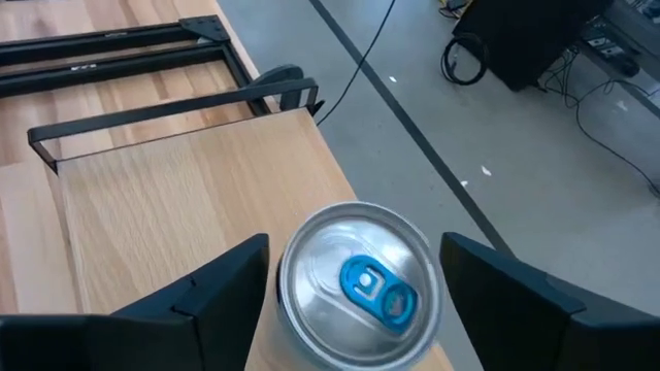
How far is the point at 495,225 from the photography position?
1.549m

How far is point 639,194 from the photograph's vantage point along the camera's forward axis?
6.192 ft

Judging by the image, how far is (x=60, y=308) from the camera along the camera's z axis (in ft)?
1.025

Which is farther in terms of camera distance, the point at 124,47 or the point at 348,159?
the point at 348,159

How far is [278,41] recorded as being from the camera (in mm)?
1854

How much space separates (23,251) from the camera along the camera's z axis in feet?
1.078

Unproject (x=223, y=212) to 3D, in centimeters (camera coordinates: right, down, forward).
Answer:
(-7.4, 1.8, 24.1)

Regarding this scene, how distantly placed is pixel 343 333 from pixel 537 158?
2.113 metres

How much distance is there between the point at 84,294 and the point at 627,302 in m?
2.040

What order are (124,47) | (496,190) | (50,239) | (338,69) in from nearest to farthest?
(50,239)
(124,47)
(496,190)
(338,69)

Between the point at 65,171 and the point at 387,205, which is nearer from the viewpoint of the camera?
the point at 65,171

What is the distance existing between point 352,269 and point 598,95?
2.979m

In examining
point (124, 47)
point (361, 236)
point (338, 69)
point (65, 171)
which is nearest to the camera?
point (361, 236)

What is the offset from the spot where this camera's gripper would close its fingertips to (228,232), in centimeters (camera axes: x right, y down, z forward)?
(-7.9, 1.3, 12.6)

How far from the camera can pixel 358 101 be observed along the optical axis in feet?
5.771

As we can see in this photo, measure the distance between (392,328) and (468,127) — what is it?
194.1 centimetres

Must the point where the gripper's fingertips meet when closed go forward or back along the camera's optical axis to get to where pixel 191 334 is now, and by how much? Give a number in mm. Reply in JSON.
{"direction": "back", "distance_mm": 51}

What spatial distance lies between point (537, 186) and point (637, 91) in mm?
1481

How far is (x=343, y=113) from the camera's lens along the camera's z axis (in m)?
1.688

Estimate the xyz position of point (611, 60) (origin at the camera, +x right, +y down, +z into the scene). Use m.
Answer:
(1.704, -0.762, 1.989)

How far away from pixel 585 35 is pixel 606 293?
152.6 cm

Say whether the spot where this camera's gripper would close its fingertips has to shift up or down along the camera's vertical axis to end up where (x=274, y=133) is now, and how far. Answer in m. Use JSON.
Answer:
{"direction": "up", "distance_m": 0.064}

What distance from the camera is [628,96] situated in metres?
2.390

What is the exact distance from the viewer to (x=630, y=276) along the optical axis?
1.578 meters

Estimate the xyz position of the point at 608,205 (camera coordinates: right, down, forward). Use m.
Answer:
(1.520, 0.098, 1.785)

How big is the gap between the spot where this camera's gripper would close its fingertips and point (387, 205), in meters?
1.379

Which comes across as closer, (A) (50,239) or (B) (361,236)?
(B) (361,236)
